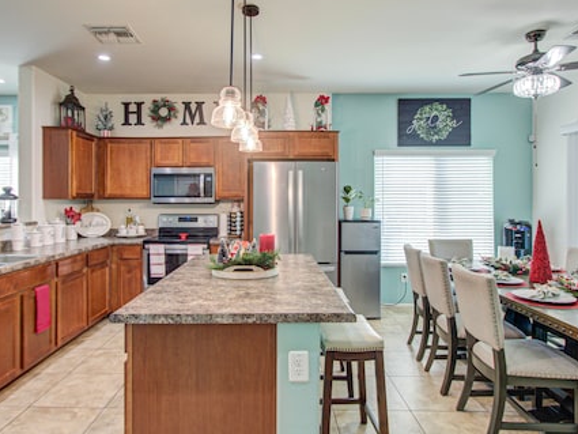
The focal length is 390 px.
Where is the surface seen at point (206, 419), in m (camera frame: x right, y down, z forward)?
(-0.34, 0.83, 1.63)

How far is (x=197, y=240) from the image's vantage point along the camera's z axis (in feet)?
16.0

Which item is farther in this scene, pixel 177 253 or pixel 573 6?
pixel 177 253

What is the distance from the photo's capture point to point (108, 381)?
2999 millimetres

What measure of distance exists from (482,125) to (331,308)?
184 inches

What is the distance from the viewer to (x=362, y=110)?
17.4ft

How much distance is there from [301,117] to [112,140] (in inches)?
97.8

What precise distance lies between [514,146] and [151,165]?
15.7 ft

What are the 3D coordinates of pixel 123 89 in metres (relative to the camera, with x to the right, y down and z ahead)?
(-2.14, -1.64, 4.98)

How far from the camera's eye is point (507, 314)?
350 centimetres

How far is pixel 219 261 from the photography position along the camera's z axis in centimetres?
234

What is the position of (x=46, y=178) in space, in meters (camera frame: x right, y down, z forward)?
(-2.70, -0.43, 4.30)

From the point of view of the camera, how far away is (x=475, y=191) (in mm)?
5327

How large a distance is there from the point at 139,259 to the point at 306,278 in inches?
119

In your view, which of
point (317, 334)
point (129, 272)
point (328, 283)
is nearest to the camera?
point (317, 334)

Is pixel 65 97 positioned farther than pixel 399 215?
No

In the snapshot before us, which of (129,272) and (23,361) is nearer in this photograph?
(23,361)

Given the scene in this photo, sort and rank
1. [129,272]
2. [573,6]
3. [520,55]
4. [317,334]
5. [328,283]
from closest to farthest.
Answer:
1. [317,334]
2. [328,283]
3. [573,6]
4. [520,55]
5. [129,272]

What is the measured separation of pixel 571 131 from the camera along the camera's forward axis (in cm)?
455

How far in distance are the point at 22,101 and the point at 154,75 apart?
4.56 ft

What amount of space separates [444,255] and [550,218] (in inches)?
76.6

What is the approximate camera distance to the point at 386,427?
80.4 inches

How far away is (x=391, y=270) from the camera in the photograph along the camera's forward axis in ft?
17.6
